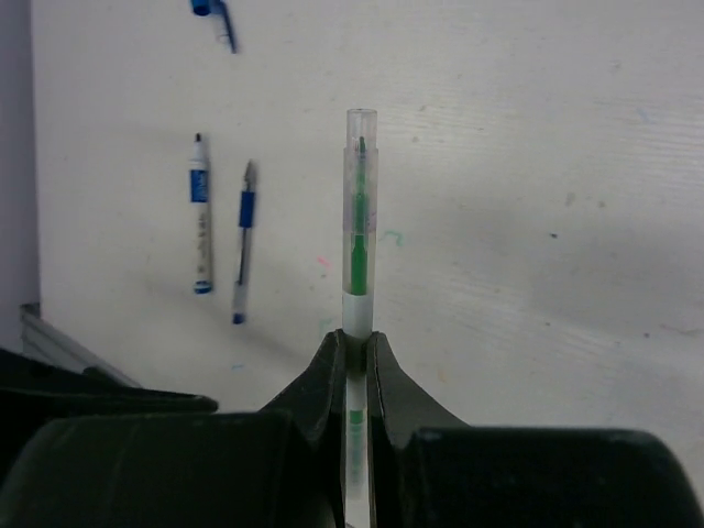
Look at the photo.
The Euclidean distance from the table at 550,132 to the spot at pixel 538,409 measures 15.3 centimetres.
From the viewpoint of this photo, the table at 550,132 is 22.5 centimetres away.
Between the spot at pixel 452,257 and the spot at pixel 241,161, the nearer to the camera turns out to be the spot at pixel 452,257.
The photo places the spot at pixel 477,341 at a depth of 26.0 centimetres.
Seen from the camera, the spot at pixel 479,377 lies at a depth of 26.3 centimetres.
